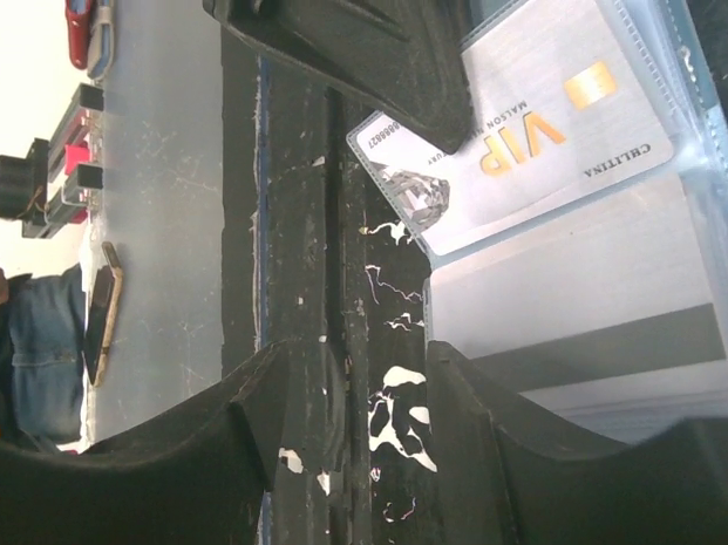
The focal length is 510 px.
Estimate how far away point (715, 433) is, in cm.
3.4
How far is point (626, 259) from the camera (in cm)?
12.7
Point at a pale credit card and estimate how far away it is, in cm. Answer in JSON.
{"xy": [571, 135], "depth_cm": 14.5}
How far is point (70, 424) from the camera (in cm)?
90.4
